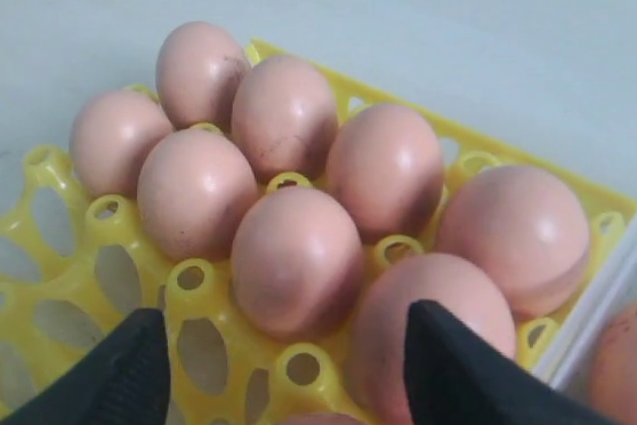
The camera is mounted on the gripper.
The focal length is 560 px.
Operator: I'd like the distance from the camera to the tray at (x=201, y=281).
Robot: approx. 0.181 metres
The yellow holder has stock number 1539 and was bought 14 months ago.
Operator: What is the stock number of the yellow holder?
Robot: The yellow holder's stock number is 1539.
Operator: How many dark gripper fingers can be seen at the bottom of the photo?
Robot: Two fingers
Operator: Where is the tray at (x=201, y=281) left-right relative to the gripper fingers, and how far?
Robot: left 0.026 metres
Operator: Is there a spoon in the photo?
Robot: No, there isn't
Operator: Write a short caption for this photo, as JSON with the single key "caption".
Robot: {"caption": "Light brown eggs resting in a yellow plastic tray on a pale surface"}
